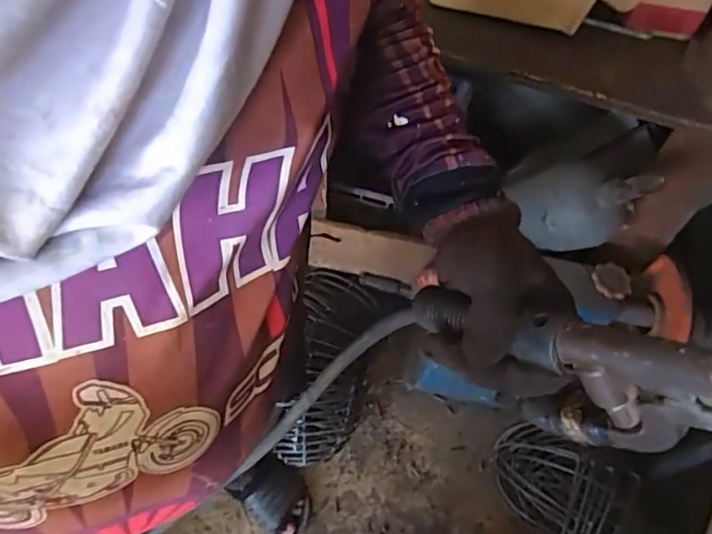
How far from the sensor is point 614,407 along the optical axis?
315mm

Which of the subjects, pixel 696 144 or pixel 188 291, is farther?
pixel 696 144

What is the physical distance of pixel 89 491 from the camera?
0.914ft

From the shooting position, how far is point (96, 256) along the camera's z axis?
18.8 cm

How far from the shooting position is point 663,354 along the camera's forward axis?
0.27 metres

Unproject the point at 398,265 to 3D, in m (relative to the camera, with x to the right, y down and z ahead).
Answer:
(0.092, -0.008, 1.192)

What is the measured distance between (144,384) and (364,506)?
101.7 centimetres

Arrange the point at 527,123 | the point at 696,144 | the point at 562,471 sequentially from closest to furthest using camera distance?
the point at 696,144 → the point at 562,471 → the point at 527,123

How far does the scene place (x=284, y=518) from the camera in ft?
3.74

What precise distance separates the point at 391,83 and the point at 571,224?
0.59m

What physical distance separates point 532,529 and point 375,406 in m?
0.40

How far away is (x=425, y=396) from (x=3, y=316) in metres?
1.13

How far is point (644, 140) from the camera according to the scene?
96.0 centimetres

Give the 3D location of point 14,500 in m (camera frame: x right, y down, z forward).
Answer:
(-0.152, 0.103, 0.272)

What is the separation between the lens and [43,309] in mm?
231

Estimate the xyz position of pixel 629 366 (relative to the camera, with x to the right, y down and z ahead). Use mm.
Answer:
(139, 49, 287)

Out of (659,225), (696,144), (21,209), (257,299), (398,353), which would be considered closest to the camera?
(21,209)

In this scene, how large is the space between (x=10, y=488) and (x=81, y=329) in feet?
0.27

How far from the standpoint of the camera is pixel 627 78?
0.80 m

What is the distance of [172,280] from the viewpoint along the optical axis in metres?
0.25

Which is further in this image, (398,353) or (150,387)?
(398,353)

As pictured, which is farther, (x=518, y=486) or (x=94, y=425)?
(x=518, y=486)

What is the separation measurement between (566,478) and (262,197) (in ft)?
3.47
